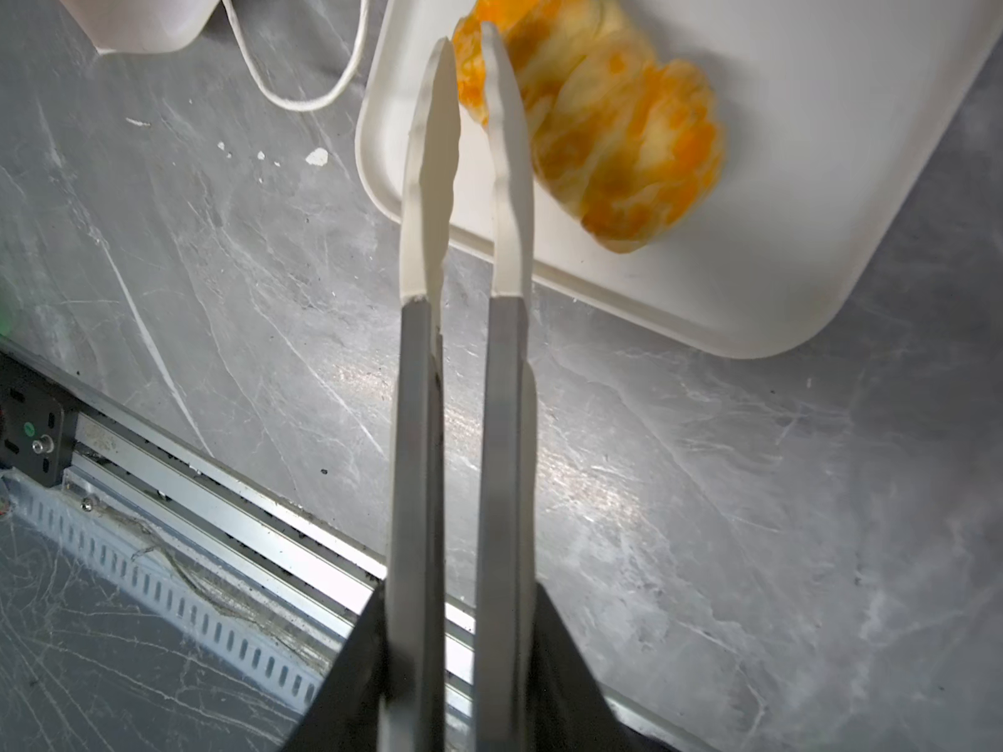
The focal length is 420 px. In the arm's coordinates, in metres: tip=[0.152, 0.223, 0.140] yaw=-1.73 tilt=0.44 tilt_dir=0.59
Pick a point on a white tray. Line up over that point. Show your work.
White tray: pixel (840, 79)
Where the gripper would land: (529, 430)
Error right in the image: about 0.116 m
Error up in the image: about 0.141 m
Image right, in the arm's axes = (cos(yaw), sin(yaw)) = (cos(-1.73), sin(-1.73)) = (-0.159, -0.987)
Image up, in the arm's axes = (-sin(yaw), cos(yaw)) = (0.987, -0.159)
Move = error right * image right + error up * image up = 0.116 * (-0.159, -0.987) + 0.141 * (0.987, -0.159) = (0.121, -0.137) m
Target = tip + move = (0.152, 0.223) + (0.121, -0.137) = (0.273, 0.086) m
Length of the move = sqrt(0.121^2 + (-0.137)^2) = 0.183 m
Already lined up (within 0.02 m)? 0.183 >= 0.02, so no
